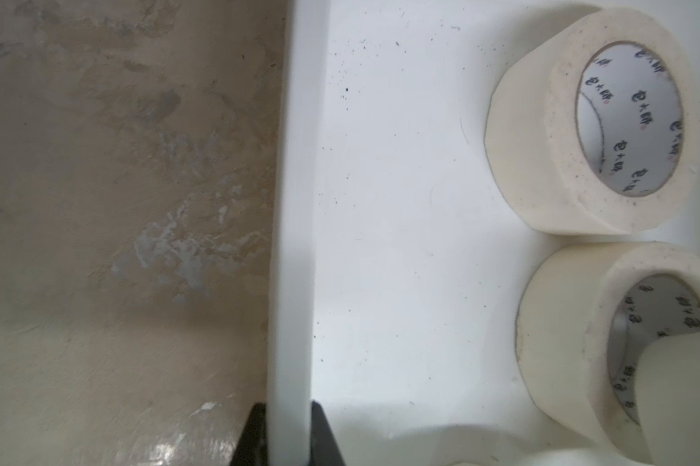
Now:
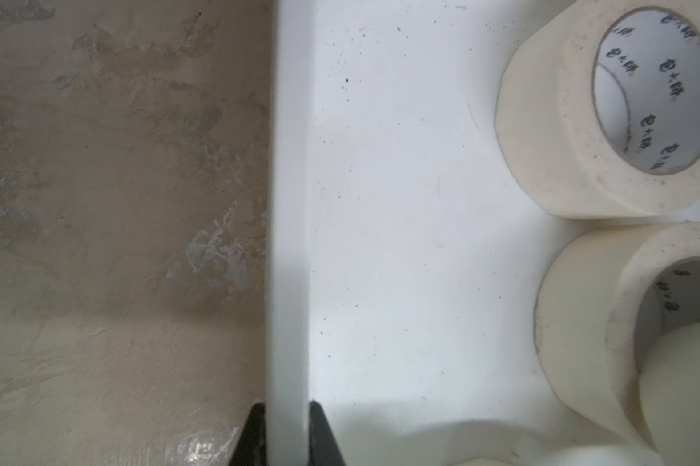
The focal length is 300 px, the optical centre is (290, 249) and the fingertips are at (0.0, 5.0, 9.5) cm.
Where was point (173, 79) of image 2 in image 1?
[128, 58]
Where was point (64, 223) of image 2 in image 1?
out of view
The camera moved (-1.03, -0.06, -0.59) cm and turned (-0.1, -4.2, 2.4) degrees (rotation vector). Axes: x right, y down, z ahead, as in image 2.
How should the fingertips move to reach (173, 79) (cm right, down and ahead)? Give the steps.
Same point in image 1: (128, 58)
Lens distortion: small
Without the rotation = (128, 58) rotated by (0.1, 4.2, -2.4) degrees = (148, 71)
Shift in x = 148 - 173 = -25 px
Pixels from centre = 148 - 290 = -142 px
Depth = (focal length * move right - pixels from centre * move ahead) / shift = (300 * (-1.03) - (-142) * (-0.59)) / (-25) = (-309 - 83.78) / (-25) = -392.78 / (-25) = 15.7 cm
Right of the camera: about -6.1 cm
Down from the camera: about -8.4 cm
From the fingertips = (right, down, depth) - fingertips = (-6.1, -8.4, 15.7) - (0.0, 5.0, 9.5) = (-6.1, -13.4, 6.2) cm
Between the fingers? no
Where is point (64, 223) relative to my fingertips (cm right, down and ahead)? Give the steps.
Same point in image 1: out of view, so can't triangulate
Depth: about 14.9 cm
Right of the camera = (x - centre x) * depth / focal length = (64 - 290) * 14.9 / 300 = -11.2 cm
Down from the camera = (y - centre y) * depth / focal length = (223 - 249) * 14.9 / 300 = -1.3 cm
From the fingertips = (right, down, depth) - fingertips = (-11.2, -1.3, 14.9) - (0.0, 5.0, 9.5) = (-11.2, -6.3, 5.4) cm
Between the fingers? no
